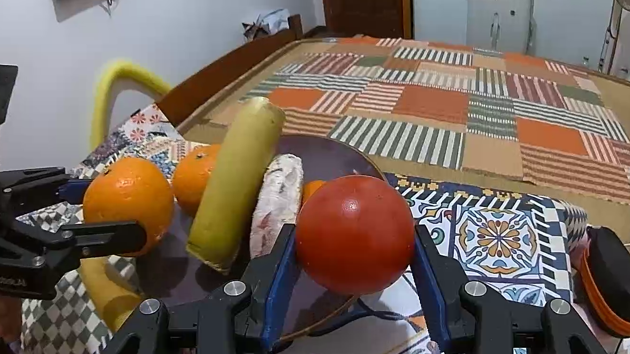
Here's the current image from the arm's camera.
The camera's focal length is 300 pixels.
Q1. Test: the red tomato near (353, 234) width greater than 1 inch?
A1. Yes.

Q2. the depth at the red tomato near (353, 234), in inches? Leave out the unit.
A2. 3.8

